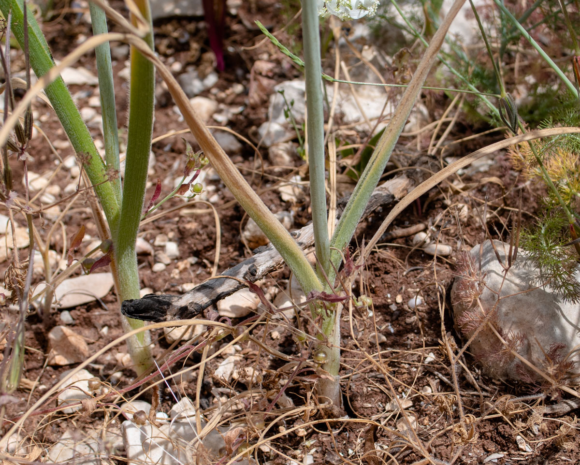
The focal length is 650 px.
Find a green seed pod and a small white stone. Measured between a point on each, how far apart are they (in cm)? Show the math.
Green seed pod: at (508, 112), depth ≈ 27.7 cm
Small white stone: at (74, 389), depth ≈ 32.0 cm
Difference in the image plane ≈ 23.6 cm
Depth difference = 32.0 − 27.7 = 4.3 cm
Straight-line distance = √(difference in the image plane² + depth difference²) = √(23.6² + 4.3²) = 24.0 cm
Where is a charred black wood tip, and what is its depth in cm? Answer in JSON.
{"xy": [148, 308], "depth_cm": 26.3}
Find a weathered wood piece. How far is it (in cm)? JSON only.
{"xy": [246, 268], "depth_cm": 29.1}
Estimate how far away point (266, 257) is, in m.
0.298
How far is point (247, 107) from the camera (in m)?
0.465
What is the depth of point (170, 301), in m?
0.269
